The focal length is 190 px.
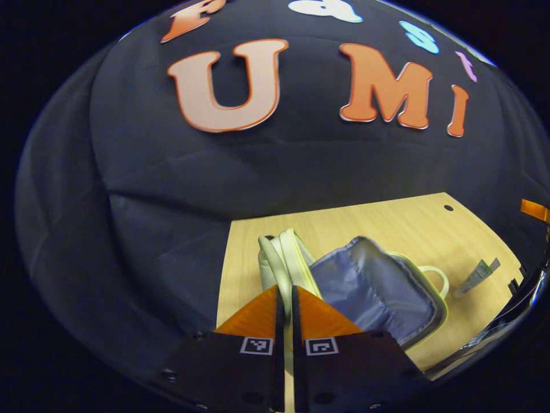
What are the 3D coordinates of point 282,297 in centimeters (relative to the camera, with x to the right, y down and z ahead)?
(0.4, 7.1, 11.2)

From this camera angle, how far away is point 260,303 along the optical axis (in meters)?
0.102

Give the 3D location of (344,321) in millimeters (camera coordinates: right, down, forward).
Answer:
(36, 70, 75)

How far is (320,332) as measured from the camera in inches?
2.66

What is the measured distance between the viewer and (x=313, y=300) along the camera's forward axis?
0.104 metres

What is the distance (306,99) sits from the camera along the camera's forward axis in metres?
0.215

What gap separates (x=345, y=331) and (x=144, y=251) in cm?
52.0

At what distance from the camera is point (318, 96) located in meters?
0.211

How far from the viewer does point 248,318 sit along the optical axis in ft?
0.276

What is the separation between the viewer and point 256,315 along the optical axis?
87mm

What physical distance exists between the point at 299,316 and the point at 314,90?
28.3 centimetres

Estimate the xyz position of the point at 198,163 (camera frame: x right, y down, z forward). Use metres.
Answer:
(-0.128, -0.080, 0.278)

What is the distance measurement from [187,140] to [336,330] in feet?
1.002

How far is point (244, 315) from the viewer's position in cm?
8.7

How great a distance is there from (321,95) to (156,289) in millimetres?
661

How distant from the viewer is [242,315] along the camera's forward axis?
8.6 cm
